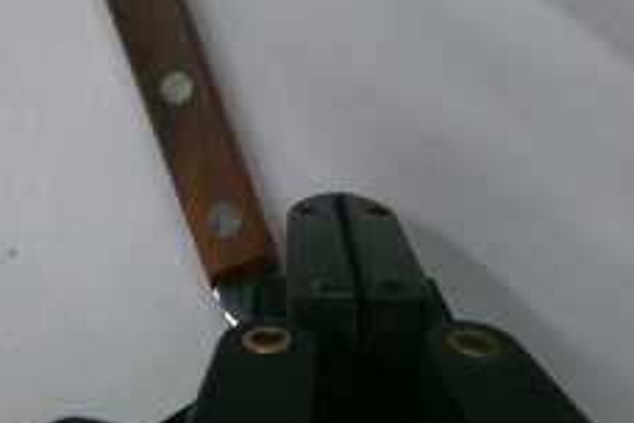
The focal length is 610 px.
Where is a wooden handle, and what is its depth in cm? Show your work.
Pixel: (165, 82)
Endpoints: (137, 78), (205, 53)
Size in the image = sqrt((205 - 137)^2 + (78 - 53)^2) = 72 px
Real size ≈ 1.4 cm
Distance from the camera = focal length * real size / size in the image = 610 * 1.4 / 72 = 11.9 cm
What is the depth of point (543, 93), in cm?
12.0
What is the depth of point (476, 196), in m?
0.12
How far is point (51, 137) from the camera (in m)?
0.12
